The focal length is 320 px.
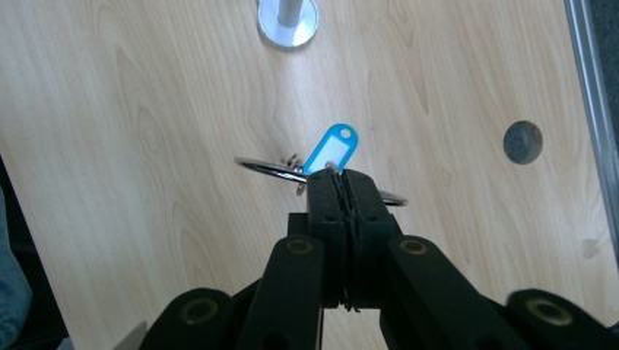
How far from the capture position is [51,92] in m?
0.289

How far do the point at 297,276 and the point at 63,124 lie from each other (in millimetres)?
328

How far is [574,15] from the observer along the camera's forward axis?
14.09 inches

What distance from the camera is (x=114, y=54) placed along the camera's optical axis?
0.294m

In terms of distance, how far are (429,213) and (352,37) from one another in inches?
8.06

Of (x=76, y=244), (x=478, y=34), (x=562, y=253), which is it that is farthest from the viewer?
(x=562, y=253)

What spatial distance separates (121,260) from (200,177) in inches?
4.35

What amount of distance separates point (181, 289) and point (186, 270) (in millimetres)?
20

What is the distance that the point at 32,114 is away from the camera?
0.288m

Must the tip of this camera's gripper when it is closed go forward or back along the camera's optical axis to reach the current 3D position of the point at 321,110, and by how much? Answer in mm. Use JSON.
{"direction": "forward", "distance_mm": 211}

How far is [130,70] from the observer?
0.297m

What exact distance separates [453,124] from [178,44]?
0.963ft

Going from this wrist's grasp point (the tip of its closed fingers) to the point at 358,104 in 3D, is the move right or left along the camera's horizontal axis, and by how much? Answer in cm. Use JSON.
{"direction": "right", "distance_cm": 4.2}

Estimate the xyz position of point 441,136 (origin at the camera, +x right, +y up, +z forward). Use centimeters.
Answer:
(14.4, 4.2, 34.4)

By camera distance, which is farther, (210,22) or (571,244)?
(571,244)

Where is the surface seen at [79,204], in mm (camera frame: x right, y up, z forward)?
(-217, -29, 298)

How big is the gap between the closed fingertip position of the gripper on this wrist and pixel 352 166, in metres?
0.224

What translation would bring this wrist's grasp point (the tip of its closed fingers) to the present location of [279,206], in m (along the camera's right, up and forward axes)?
(-0.039, -0.026, 0.211)

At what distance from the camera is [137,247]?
307mm

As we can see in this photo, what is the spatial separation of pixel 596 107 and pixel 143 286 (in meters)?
0.538

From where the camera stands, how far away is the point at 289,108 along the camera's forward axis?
31.9 centimetres

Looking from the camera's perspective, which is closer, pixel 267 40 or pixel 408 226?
pixel 267 40

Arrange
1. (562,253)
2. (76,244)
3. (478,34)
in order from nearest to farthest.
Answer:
(76,244), (478,34), (562,253)

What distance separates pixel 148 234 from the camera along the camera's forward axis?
307mm

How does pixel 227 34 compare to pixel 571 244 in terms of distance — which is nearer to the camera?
pixel 227 34

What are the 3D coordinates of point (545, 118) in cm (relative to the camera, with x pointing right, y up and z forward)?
(27.1, 6.4, 36.1)

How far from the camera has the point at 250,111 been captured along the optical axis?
31.4cm
